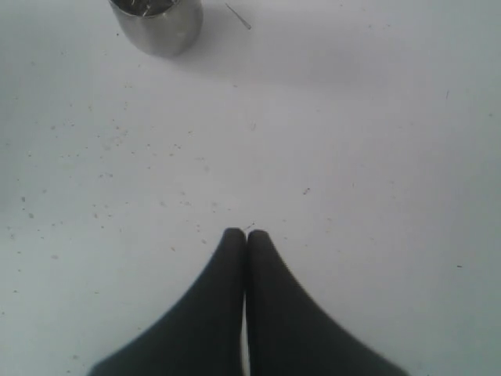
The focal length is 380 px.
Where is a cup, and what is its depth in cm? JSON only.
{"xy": [156, 23], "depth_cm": 33.2}
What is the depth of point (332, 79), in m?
0.391
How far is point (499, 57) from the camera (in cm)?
38.7
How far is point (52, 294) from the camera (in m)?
0.358
